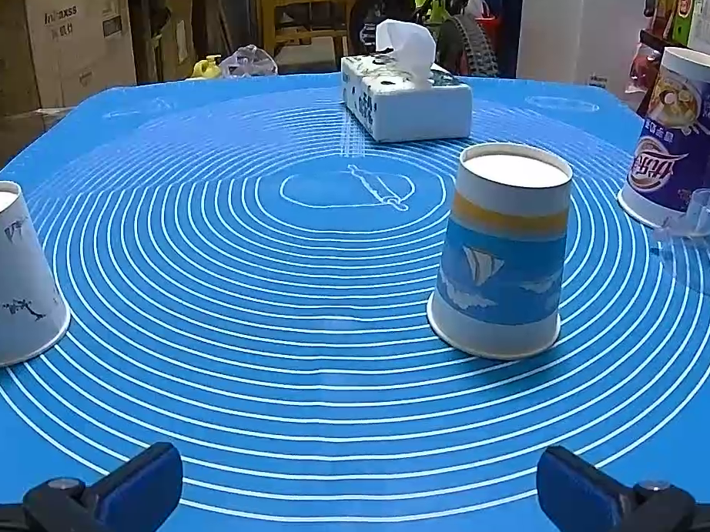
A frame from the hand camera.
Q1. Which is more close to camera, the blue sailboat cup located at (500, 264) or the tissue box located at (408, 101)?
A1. the blue sailboat cup

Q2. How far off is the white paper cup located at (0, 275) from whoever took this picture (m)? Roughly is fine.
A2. about 0.23 m

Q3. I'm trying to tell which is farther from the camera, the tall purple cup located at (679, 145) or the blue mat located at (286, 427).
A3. the tall purple cup

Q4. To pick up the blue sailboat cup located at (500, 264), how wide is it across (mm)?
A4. about 52 mm

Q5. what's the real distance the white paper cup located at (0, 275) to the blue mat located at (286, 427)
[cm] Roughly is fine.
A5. about 15 cm

